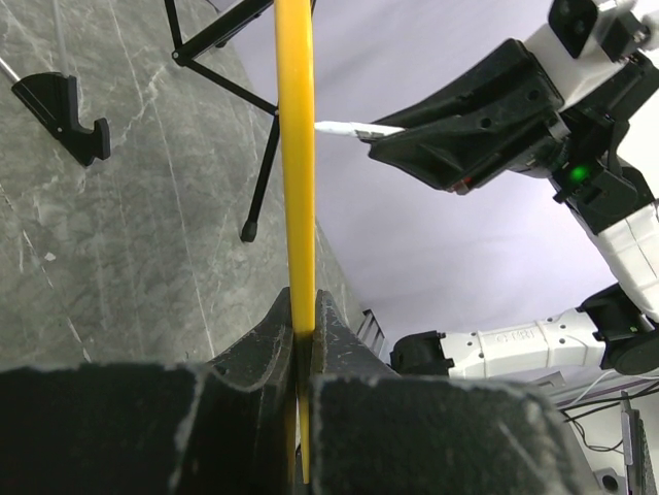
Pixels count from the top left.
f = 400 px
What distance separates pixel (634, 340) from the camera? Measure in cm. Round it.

That's 47 cm.

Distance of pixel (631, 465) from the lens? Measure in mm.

Close to 600 mm.

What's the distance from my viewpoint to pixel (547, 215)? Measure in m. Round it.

Roughly 0.75 m from the viewpoint.

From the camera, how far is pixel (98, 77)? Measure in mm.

The camera is 386 mm from pixel (98, 77).

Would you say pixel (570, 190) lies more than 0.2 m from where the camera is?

yes

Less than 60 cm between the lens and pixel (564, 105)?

yes

